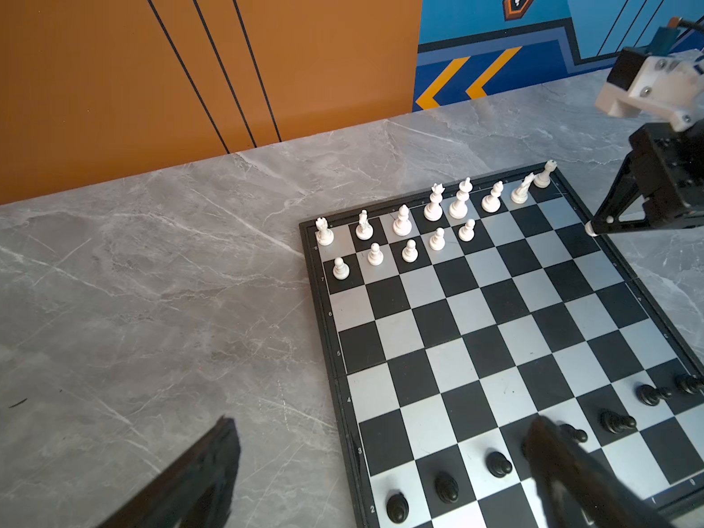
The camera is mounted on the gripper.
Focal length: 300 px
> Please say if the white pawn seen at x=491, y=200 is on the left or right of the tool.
Aligning the TCP with the white pawn seen at x=491, y=200 requires a shift to the right.
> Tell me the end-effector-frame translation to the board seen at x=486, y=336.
In the end effector's frame, the offset from the fingertips to the board seen at x=486, y=336 is 95 mm right, 91 mm down and 154 mm forward.
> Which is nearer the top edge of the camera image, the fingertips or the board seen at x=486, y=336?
The board seen at x=486, y=336 is closer to the top edge than the fingertips.
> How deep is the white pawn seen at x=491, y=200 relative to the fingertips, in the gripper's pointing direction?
Only counting the approach direction, the white pawn seen at x=491, y=200 is forward of the fingertip plane by 262 mm.
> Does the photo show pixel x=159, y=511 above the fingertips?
No.
